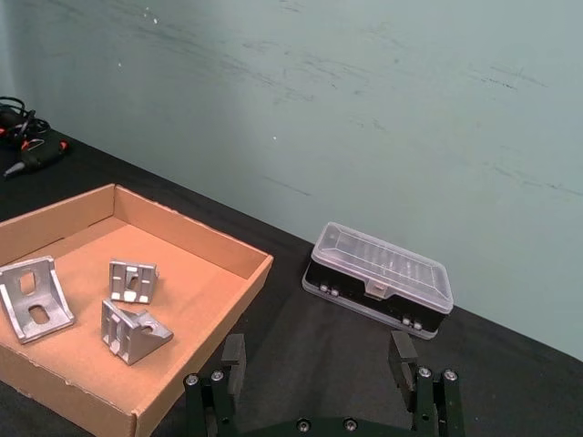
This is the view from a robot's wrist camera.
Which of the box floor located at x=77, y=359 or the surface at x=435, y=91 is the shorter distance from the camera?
The box floor located at x=77, y=359.
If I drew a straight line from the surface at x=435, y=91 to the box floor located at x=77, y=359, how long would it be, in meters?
Around 0.626 m.
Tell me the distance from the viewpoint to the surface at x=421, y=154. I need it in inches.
Around 25.9 in.
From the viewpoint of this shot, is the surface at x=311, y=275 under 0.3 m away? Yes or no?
No.
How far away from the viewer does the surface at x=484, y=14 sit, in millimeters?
Around 552 mm.
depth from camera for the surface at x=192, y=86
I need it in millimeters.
Around 765 mm.
